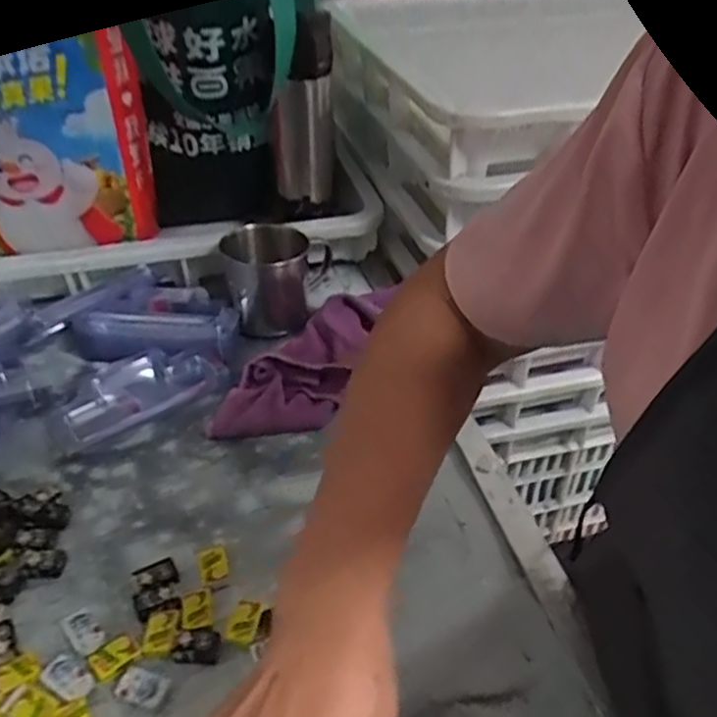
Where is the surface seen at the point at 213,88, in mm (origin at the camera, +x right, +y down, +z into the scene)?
(-128, -238, 599)

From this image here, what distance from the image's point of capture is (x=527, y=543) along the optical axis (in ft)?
1.488

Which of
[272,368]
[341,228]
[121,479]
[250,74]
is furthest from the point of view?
[341,228]

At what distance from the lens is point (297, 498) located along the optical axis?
0.485m

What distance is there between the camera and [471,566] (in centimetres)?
43.9

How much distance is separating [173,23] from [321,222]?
8.78 inches

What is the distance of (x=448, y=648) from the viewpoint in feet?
1.270

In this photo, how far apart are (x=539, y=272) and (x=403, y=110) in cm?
39.1

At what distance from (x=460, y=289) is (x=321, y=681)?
20.2 centimetres

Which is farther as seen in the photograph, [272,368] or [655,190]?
[272,368]

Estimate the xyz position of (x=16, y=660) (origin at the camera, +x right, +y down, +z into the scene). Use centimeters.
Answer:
(-19.3, 17.0, 38.1)

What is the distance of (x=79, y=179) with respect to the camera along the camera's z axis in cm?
61.7

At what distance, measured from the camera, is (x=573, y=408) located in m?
0.803

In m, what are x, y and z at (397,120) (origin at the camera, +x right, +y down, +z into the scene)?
(0.038, -0.229, 0.653)

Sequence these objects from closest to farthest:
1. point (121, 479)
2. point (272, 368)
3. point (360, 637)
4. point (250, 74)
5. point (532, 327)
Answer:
point (360, 637), point (532, 327), point (121, 479), point (272, 368), point (250, 74)

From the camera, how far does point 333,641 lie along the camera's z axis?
271 millimetres

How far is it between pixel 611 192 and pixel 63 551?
0.392m

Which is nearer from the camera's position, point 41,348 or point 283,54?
point 283,54

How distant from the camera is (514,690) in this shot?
1.212 feet

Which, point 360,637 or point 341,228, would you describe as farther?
point 341,228

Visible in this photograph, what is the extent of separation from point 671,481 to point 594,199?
4.88 inches

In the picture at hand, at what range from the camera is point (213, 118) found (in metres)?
0.623

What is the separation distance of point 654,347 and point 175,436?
0.373m
